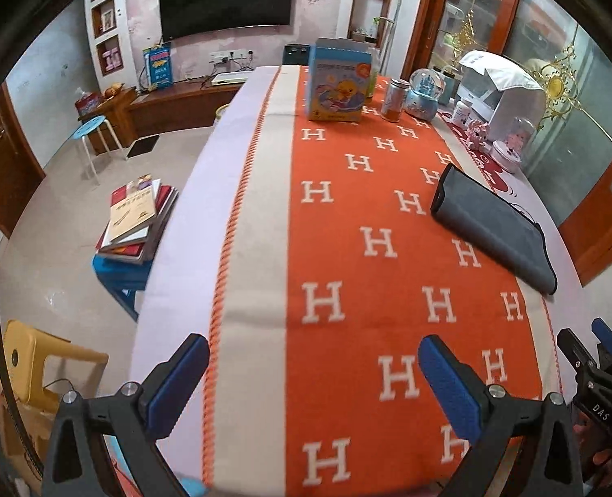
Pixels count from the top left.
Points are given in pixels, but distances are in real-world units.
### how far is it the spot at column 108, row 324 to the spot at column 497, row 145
1.713 m

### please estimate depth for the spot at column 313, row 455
0.178 m

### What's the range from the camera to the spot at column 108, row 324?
0.914 m

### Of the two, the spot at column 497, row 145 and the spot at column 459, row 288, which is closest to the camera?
the spot at column 459, row 288

